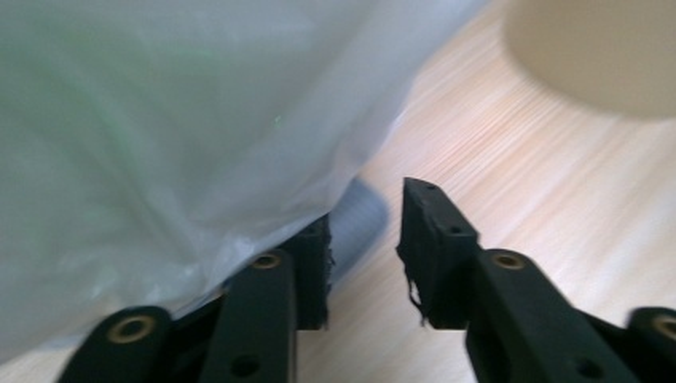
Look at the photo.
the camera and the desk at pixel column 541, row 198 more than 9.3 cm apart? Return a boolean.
true

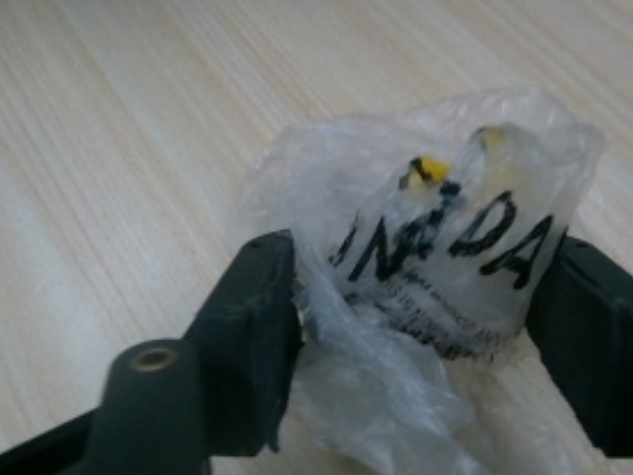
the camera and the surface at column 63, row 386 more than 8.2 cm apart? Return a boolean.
true

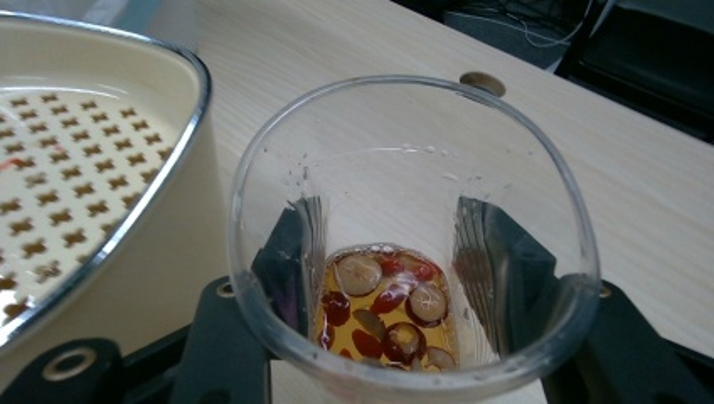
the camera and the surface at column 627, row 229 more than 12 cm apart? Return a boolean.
true

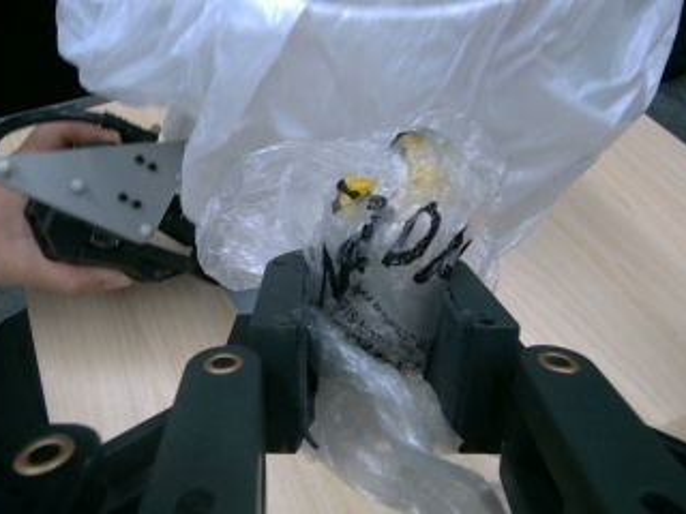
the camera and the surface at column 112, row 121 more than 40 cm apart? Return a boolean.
false

